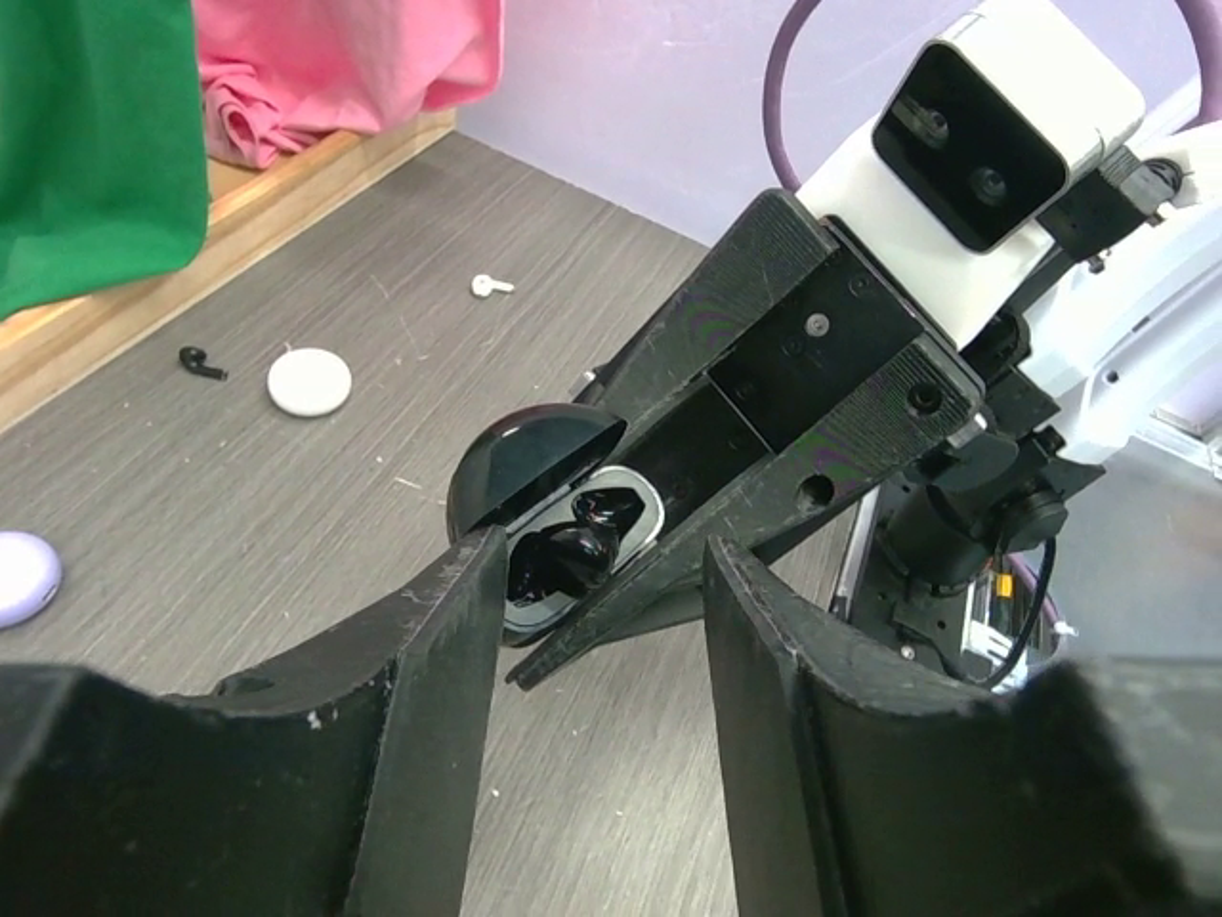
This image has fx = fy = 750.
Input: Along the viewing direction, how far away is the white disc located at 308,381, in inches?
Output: About 18.4 in
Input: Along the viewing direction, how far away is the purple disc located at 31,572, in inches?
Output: About 13.9 in
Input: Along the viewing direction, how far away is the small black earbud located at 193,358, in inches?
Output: About 18.4 in
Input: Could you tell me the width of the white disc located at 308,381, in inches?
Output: About 2.0 in
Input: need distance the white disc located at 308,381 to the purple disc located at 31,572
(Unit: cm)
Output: About 17.7 cm
